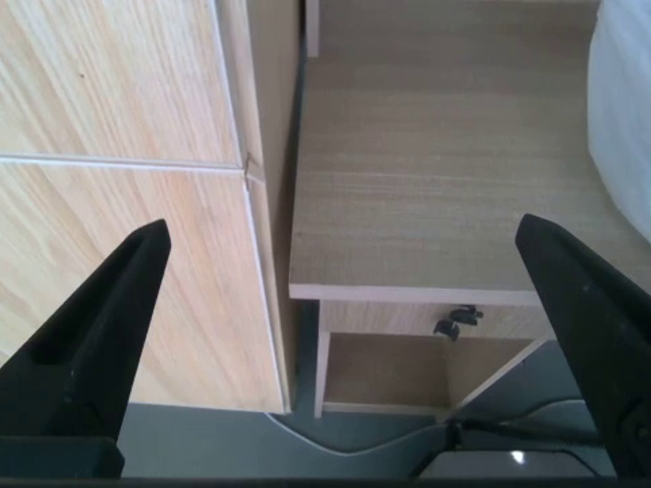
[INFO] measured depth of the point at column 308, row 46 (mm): 559
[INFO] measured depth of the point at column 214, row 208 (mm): 357
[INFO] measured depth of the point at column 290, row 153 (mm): 504
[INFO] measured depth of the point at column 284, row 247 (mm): 473
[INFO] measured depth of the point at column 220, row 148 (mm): 302
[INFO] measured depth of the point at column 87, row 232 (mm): 394
